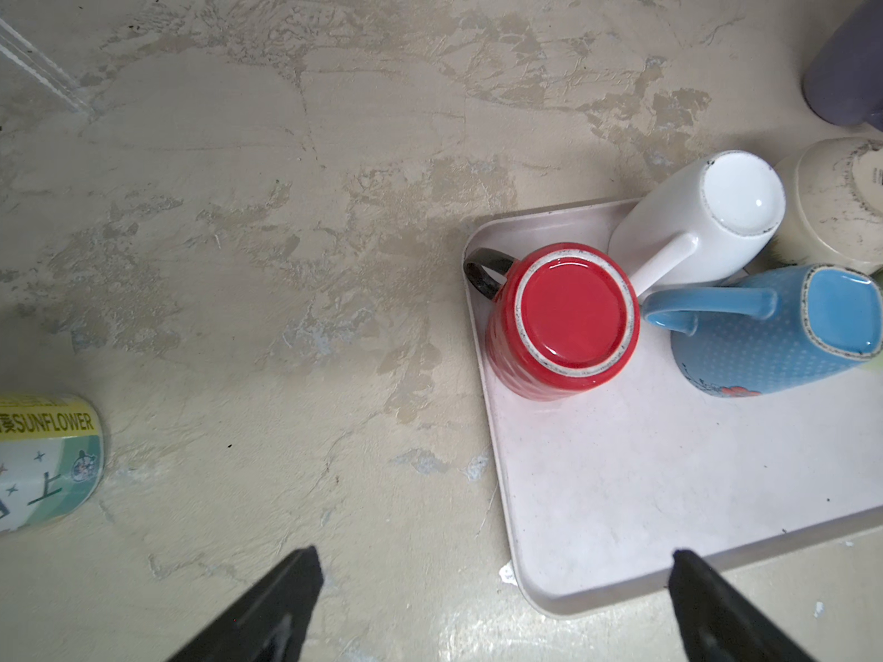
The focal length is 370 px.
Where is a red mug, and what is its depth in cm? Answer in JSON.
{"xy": [564, 322], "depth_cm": 20.0}
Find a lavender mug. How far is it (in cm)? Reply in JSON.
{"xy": [859, 70], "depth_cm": 30.9}
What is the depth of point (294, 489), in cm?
26.0
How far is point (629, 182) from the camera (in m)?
0.318
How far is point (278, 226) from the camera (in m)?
0.287
